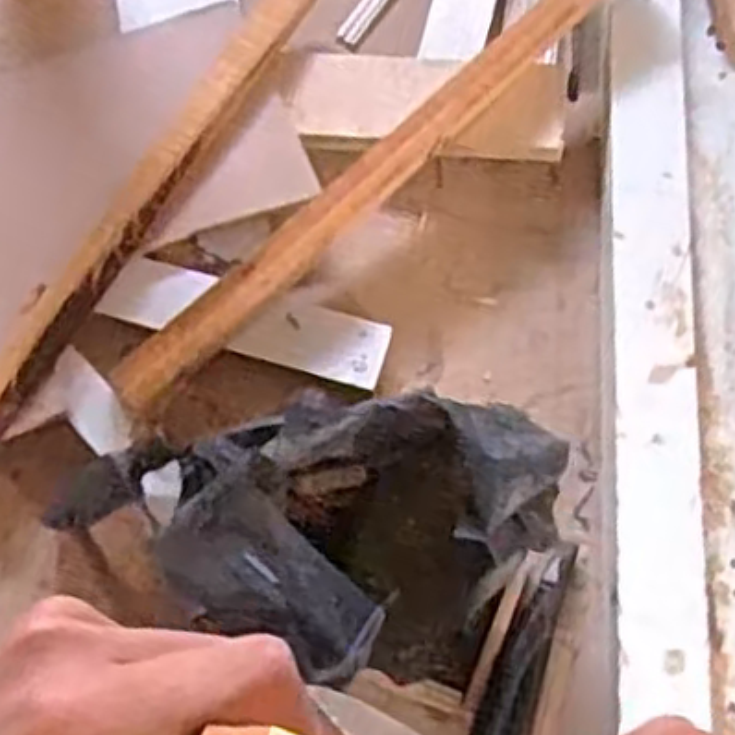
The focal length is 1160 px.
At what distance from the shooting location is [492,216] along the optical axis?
82.1 cm

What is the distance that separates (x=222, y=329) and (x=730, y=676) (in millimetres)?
368

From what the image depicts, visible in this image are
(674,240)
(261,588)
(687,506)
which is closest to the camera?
(261,588)

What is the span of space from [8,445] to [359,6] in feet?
1.407

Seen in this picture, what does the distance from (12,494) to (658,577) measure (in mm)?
389

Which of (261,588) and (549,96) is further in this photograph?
(549,96)

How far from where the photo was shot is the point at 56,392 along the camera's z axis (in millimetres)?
712

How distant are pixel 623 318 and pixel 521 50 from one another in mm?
196

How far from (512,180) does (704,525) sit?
11.00 inches

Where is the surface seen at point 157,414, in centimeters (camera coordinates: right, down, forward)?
(-12.8, 2.9, 71.2)

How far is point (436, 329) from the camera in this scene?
78.1 centimetres

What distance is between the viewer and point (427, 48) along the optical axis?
85.1cm

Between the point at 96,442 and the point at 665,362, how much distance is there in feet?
1.180

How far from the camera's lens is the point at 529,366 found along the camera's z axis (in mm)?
774

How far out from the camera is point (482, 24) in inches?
33.97

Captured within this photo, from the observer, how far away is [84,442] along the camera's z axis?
710mm

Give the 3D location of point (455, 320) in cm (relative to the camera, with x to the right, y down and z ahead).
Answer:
(5.9, -3.2, 78.4)

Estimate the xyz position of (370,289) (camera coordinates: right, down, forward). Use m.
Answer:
(0.002, -0.053, 0.781)

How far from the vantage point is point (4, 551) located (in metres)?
0.704

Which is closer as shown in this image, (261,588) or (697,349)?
(261,588)

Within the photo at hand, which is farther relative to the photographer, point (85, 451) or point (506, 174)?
point (506, 174)

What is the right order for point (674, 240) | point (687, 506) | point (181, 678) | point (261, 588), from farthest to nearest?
1. point (674, 240)
2. point (687, 506)
3. point (261, 588)
4. point (181, 678)

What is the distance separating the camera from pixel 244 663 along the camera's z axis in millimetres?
255
